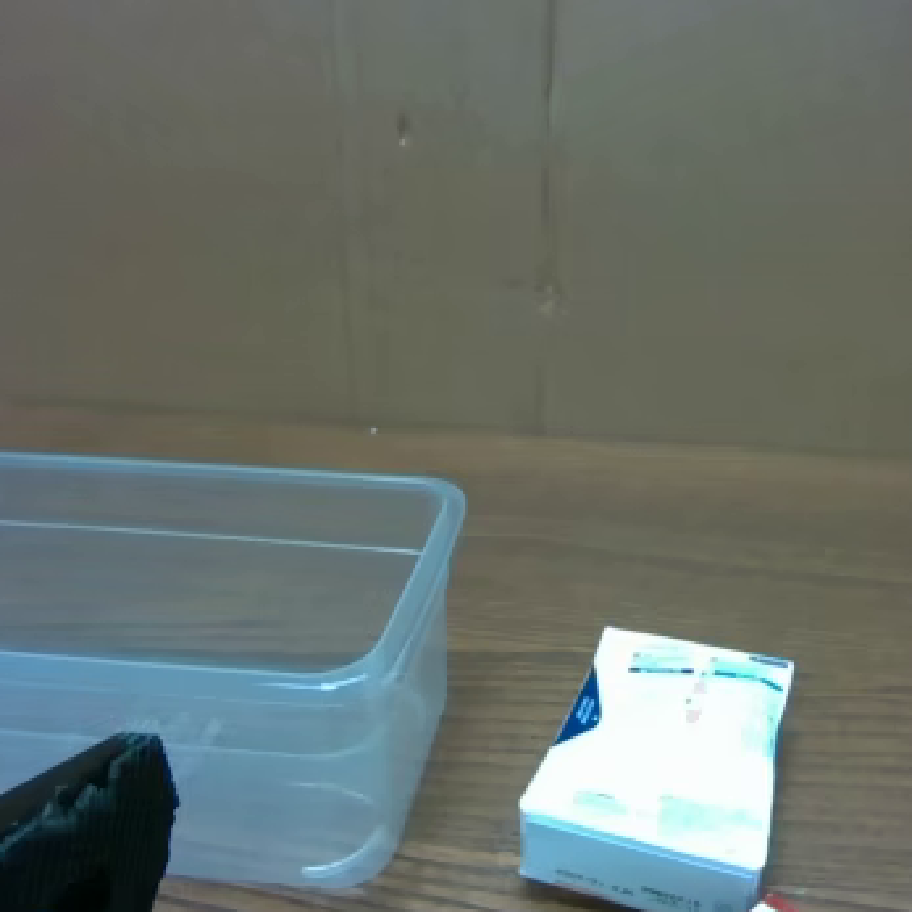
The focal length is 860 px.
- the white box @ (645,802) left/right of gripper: right
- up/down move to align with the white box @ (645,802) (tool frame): down: 5.7 inches
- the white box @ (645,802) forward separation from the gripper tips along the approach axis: 5.5 inches
